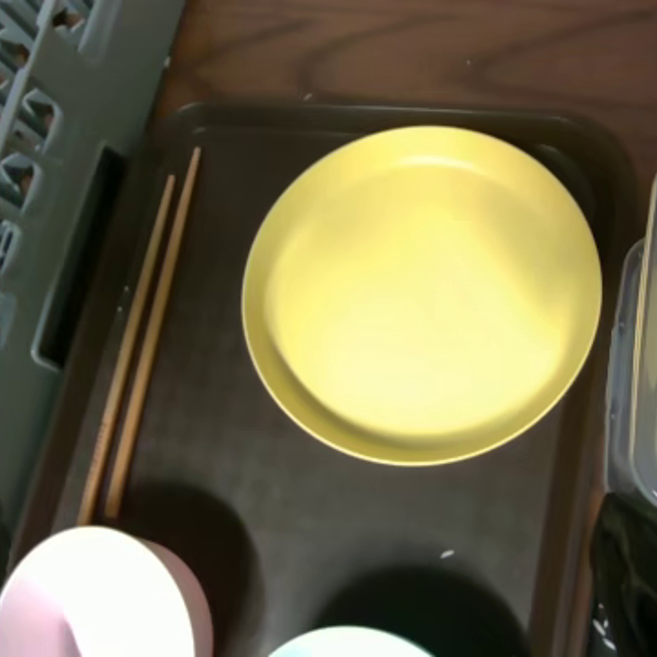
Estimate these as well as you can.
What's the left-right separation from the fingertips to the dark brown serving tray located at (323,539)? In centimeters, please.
1.6 centimeters to the right
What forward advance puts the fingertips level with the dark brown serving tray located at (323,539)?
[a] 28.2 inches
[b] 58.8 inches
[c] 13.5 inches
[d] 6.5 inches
[d] 6.5 inches
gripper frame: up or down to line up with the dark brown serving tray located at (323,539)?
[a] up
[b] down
[b] down
